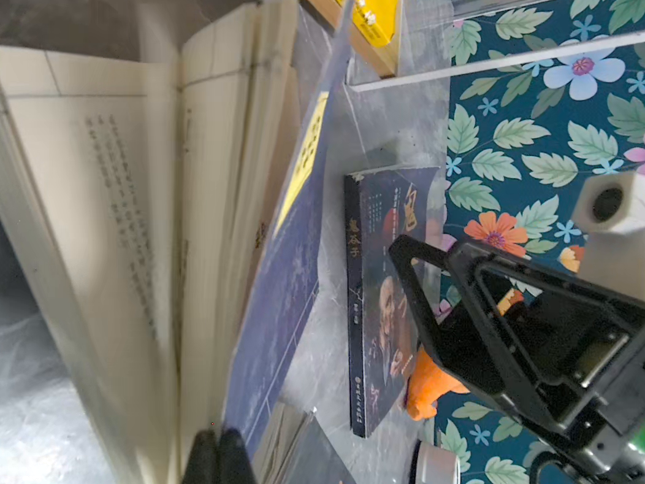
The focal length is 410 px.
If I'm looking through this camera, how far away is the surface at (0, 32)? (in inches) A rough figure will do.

Approximately 4 in.

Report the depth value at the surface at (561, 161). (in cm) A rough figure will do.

The depth is 72 cm.

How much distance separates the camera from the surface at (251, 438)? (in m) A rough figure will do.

Roughly 0.13 m.

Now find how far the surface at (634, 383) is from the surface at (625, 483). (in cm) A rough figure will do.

Roughly 7 cm.

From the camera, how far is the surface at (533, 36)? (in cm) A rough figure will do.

Roughly 73 cm from the viewpoint.

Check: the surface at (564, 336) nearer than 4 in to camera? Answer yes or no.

No

